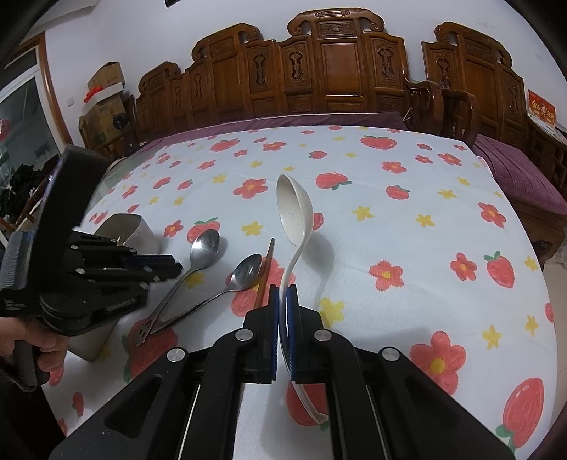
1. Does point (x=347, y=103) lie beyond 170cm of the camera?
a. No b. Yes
a
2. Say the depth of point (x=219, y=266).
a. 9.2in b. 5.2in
a
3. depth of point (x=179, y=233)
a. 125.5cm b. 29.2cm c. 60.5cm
b
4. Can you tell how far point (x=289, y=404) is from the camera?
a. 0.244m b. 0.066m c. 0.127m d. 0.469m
c
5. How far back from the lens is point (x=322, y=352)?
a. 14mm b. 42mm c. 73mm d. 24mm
c
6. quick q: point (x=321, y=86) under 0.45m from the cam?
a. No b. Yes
a
